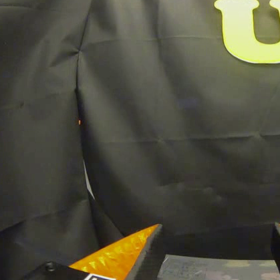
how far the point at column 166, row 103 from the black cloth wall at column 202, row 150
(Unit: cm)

21.0 centimeters or so.

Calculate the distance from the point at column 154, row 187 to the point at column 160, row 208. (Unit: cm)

It comes to 9.1 centimeters.

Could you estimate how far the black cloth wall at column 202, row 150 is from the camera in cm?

Close to 68.6 centimeters.

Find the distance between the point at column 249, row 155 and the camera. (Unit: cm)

Depth: 63.9 centimeters.

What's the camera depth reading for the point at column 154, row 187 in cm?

The depth is 73.3 centimeters.

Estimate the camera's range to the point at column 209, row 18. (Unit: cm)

Maybe 63.5 centimeters.

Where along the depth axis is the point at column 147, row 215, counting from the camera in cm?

Approximately 75.2 centimeters.

